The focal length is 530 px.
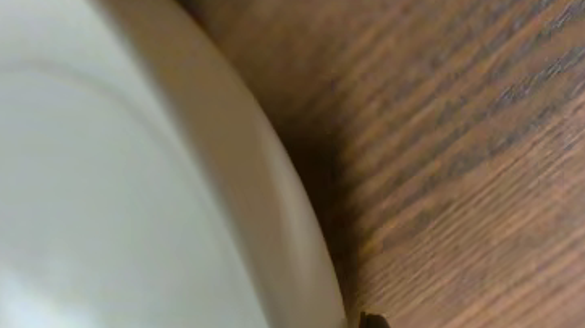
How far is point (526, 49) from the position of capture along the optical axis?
0.10 metres

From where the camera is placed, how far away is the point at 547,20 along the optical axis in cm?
10.1

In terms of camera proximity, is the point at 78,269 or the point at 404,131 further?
the point at 78,269

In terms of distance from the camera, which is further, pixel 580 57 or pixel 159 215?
pixel 159 215

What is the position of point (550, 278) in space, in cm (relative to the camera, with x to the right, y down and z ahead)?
(5.6, 2.5, 11.1)

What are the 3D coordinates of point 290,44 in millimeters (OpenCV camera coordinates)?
(0, -28, 123)

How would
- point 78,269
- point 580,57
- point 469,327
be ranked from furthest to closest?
point 78,269 → point 469,327 → point 580,57

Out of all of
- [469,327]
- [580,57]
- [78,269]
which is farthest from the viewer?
[78,269]

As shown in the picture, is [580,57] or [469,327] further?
[469,327]

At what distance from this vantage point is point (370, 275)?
0.13 meters

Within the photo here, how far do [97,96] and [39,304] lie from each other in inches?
2.54

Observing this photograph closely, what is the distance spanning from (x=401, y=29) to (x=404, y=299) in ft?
0.21

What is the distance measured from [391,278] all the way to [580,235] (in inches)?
1.69

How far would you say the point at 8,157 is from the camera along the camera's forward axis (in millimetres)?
143

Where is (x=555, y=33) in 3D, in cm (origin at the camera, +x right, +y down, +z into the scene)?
(5.3, -2.6, 10.1)

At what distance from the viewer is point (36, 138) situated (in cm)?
13.8

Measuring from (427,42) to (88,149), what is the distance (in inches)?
3.34

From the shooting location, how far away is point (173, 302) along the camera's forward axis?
0.431 ft

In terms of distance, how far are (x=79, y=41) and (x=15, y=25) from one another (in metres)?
0.02

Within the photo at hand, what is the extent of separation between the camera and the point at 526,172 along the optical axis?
0.11 metres

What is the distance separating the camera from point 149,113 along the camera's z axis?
0.12m

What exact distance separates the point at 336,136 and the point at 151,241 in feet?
0.17

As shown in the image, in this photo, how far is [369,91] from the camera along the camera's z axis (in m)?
0.12
